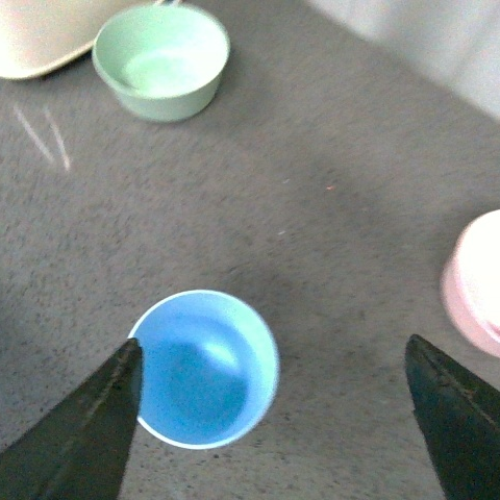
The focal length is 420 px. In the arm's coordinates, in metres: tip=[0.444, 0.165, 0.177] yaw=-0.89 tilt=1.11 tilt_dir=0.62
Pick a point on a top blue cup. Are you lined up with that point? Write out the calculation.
Top blue cup: at (205, 369)
Where the gripper would land if lowered vertically: (224, 438)
Offset right in the picture ≈ -0.009 m
Offset up in the picture ≈ 0.055 m
Picture right, in the arm's axes = (cos(yaw), sin(yaw)) = (cos(-0.89), sin(-0.89)) = (0.629, -0.777)
Picture up, in the arm's axes = (-sin(yaw), cos(yaw)) = (0.777, 0.629)
Move = offset right × picture right + offset up × picture up = -0.009 × (0.629, -0.777) + 0.055 × (0.777, 0.629) = (0.037, 0.042) m
Goal = tip + move = (0.444, 0.165) + (0.037, 0.042) = (0.481, 0.207) m
Length of the move = √(0.037² + 0.042²) = 0.056 m
Lined up (within 0.02 m)? 0.056 ≥ 0.02, so no
